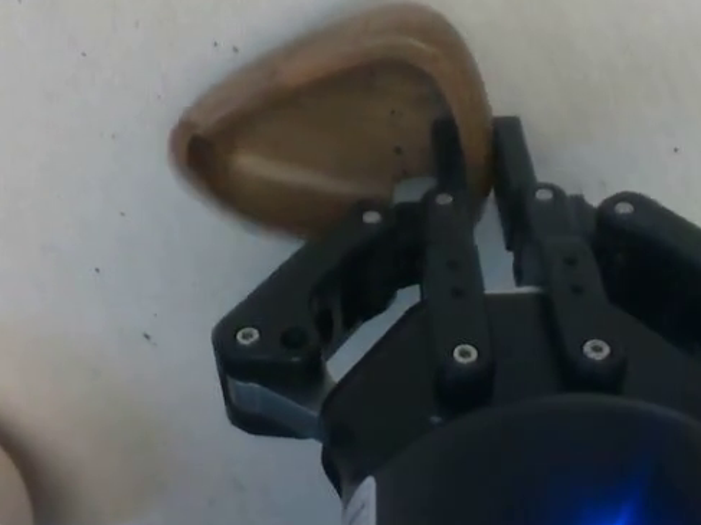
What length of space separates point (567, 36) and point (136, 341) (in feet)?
0.621

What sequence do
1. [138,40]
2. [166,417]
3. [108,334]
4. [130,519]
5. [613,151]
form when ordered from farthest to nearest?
[130,519] > [166,417] > [108,334] > [613,151] > [138,40]

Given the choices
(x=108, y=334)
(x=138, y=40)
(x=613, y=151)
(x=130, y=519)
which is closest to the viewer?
(x=138, y=40)

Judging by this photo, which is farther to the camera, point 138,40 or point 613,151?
point 613,151

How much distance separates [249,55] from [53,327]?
0.435ft

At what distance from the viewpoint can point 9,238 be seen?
1.010 ft

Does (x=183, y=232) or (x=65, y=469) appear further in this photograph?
(x=65, y=469)

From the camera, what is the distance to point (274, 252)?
0.311m

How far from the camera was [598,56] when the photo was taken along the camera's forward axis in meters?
0.270

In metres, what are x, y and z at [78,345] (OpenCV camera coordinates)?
(-0.103, 0.032, 0.335)

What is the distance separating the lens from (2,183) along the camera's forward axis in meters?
0.296

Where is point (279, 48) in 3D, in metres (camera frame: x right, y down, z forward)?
(-0.021, -0.065, 0.268)

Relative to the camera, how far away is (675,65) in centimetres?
27.2

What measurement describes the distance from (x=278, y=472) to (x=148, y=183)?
0.146 meters

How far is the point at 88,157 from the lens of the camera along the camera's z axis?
0.951 ft

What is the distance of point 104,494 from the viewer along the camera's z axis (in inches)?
15.06

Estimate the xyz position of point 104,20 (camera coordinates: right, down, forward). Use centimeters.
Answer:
(-7.3, -7.2, 26.5)

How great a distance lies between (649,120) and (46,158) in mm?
196

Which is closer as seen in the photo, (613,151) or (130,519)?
(613,151)

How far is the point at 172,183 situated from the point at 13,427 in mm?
137

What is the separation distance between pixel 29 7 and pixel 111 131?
0.141 feet

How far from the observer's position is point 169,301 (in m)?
0.323

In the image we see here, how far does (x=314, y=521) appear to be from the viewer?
0.393 metres
